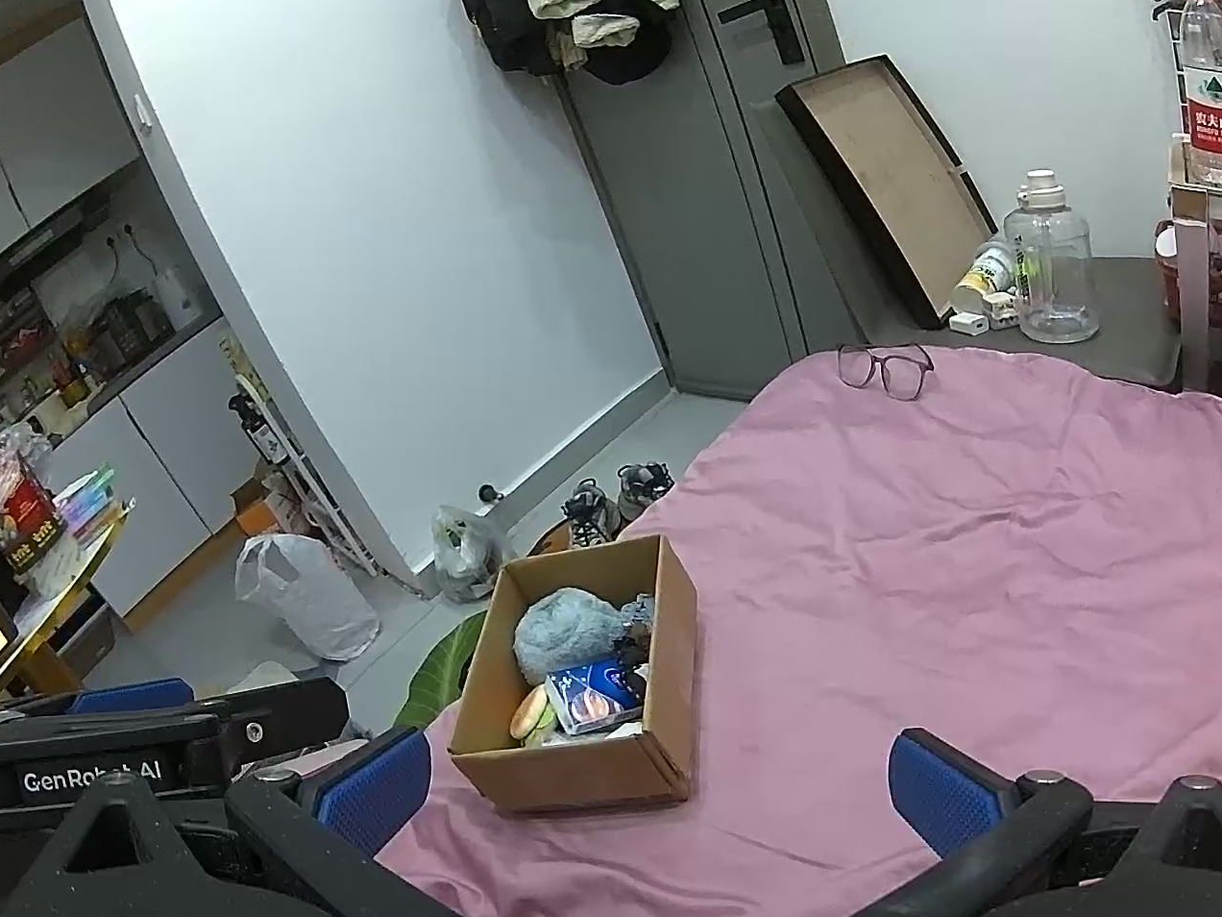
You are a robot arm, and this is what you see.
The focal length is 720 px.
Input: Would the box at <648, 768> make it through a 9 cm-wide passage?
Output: no
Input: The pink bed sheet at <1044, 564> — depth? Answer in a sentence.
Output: The pink bed sheet at <1044, 564> is at a depth of 53 cm.
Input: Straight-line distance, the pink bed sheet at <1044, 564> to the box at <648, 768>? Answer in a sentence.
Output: The direct distance between the pink bed sheet at <1044, 564> and the box at <648, 768> works out to 35 cm.
